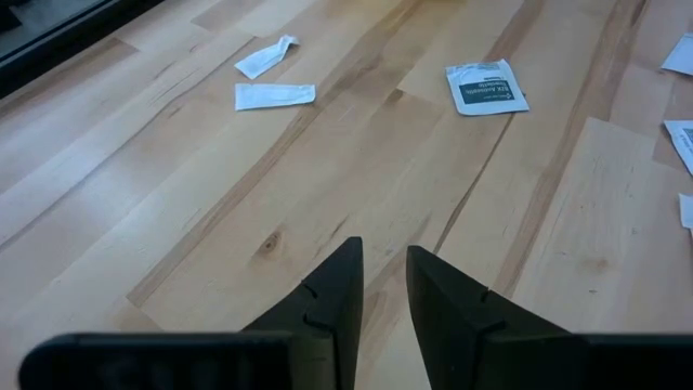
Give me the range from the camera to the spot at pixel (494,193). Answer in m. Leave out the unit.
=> 0.213
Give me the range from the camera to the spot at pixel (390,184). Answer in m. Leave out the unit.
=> 0.220
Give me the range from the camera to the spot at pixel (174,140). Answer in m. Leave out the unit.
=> 0.249
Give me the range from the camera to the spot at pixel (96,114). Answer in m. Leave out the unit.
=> 0.268
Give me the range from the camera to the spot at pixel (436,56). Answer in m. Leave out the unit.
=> 0.287
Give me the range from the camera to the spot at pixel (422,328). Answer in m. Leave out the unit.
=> 0.088
